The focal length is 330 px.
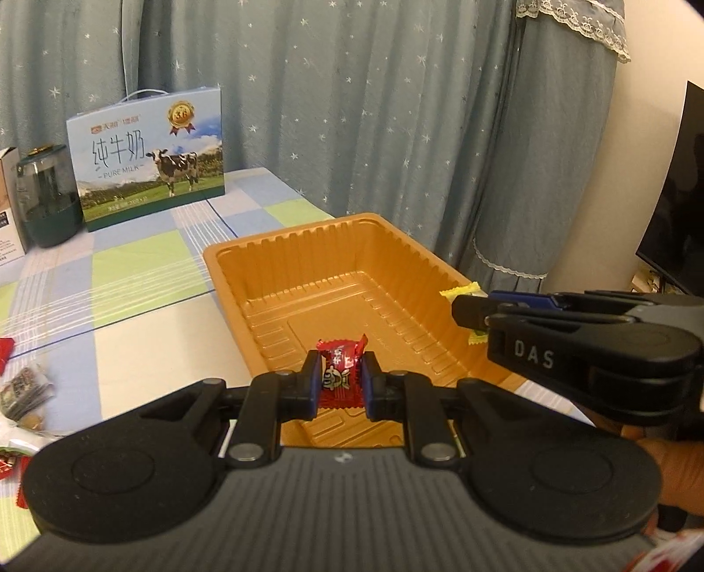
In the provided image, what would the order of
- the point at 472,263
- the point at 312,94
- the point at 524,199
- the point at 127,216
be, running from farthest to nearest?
1. the point at 472,263
2. the point at 524,199
3. the point at 312,94
4. the point at 127,216

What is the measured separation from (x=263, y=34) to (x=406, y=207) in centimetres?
77.6

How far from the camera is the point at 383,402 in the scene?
0.096 metres

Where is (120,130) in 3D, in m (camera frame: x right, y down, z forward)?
(-0.358, -0.239, 0.398)

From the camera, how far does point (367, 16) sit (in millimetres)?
719

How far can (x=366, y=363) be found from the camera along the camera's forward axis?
0.126 m

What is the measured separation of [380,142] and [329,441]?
100.1cm

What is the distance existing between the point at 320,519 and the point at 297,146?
887mm

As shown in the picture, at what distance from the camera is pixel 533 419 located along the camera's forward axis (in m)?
0.065

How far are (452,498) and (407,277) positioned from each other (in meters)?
0.317

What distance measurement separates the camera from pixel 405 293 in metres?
0.359

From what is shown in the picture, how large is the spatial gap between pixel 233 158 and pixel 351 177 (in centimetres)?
44.6

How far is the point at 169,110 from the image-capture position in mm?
434

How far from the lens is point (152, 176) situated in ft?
1.556

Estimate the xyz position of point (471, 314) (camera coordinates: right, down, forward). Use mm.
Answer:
(73, 20, 177)

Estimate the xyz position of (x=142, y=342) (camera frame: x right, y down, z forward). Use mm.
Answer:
(-203, 64, 283)

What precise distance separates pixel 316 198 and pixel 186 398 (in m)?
0.908

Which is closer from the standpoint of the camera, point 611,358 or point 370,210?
point 611,358

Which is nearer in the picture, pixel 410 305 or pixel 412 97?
pixel 410 305

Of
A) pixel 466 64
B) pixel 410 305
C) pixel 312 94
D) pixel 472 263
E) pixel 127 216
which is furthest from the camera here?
pixel 472 263

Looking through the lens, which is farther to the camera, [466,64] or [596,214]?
[596,214]

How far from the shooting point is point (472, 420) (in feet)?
0.249

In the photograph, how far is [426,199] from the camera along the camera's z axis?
3.773 feet
